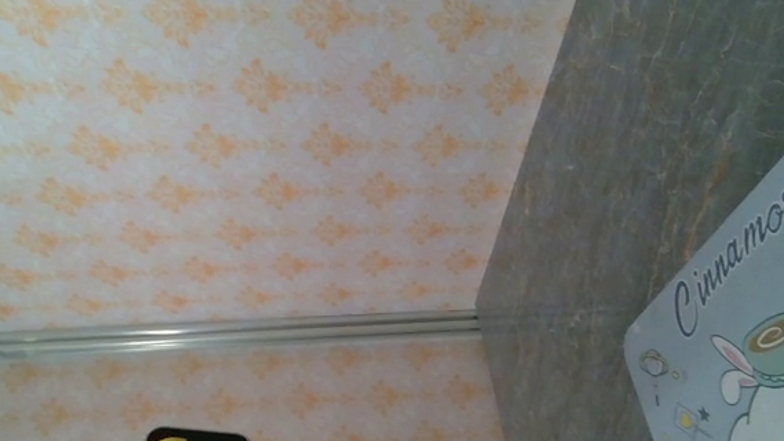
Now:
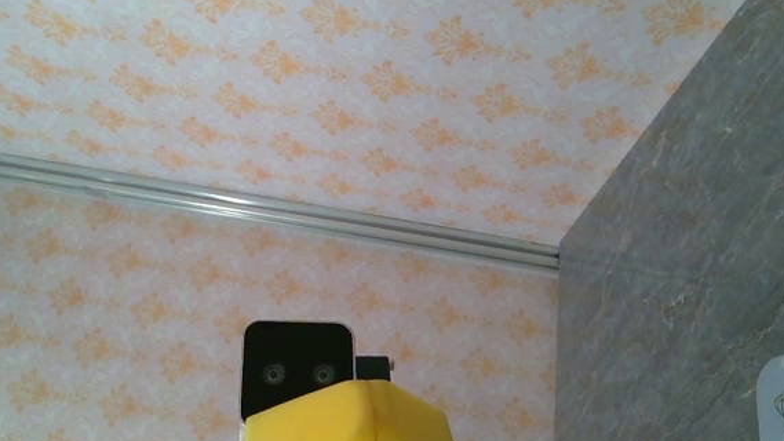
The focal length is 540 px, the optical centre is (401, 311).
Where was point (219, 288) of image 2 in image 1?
[155, 422]
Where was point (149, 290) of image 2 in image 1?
[80, 440]
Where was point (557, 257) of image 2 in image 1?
[476, 318]
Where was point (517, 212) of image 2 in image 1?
[428, 285]
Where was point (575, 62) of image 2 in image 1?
[436, 142]
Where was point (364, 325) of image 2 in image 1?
[307, 425]
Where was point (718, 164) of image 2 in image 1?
[571, 197]
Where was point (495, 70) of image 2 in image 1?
[370, 163]
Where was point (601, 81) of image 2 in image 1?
[463, 154]
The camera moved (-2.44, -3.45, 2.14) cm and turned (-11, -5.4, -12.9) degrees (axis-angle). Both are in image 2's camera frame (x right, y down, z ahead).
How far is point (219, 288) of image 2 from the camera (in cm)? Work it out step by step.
In image 1: (155, 422)
Lens distortion: small
Without the rotation = (155, 422) rotated by (11, 5.4, 12.9) degrees = (210, 266)
Shift in y = 266 - 288 = -22 px
Pixels from centre = 266 - 311 = -45 px
Depth = (focal length × move down - pixels from centre × move ahead) / shift = (540 × (-3.45) - (-45) × 2.14) / (-22) = (-1863 - (-96.3)) / (-22) = -1766.7 / (-22) = 80.3 cm
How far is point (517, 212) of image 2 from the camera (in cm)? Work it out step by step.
In image 1: (428, 285)
Lens distortion: small
Without the rotation = (428, 285) rotated by (11, 5.4, 12.9) degrees = (498, 192)
Shift in y = 192 - 212 = -20 px
Pixels from centre = 192 - 311 = -119 px
Depth = (focal length × move down - pixels from centre × move ahead) / shift = (540 × (-3.45) - (-119) × 2.14) / (-20) = (-1863 - (-254.66)) / (-20) = -1608.34 / (-20) = 80.4 cm
